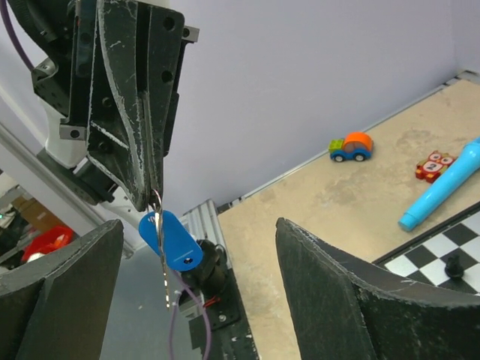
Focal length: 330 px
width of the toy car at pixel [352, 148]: 6.2 centimetres
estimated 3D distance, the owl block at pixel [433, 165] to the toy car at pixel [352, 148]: 17.3 centimetres
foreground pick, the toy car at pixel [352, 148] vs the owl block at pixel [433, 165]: the owl block
